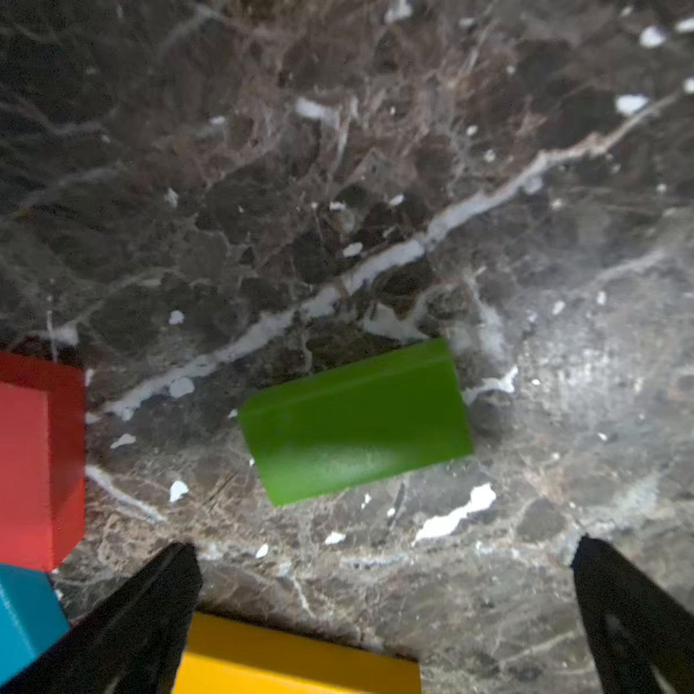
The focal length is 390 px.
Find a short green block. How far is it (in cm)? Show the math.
Location: (355, 420)
Edge pixels: (250, 452), (461, 394)
Apparent size = √((461 - 250)² + (452 - 394)²) = 219 px
Actual size ≈ 5.9 cm
Depth = focal length · actual size / apparent size = 390 · 5.9 / 219 = 10.5 cm
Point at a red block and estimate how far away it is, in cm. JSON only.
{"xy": [14, 457], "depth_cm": 11.1}
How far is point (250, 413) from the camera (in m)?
0.104
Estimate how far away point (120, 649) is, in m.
0.069
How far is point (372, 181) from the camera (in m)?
0.101
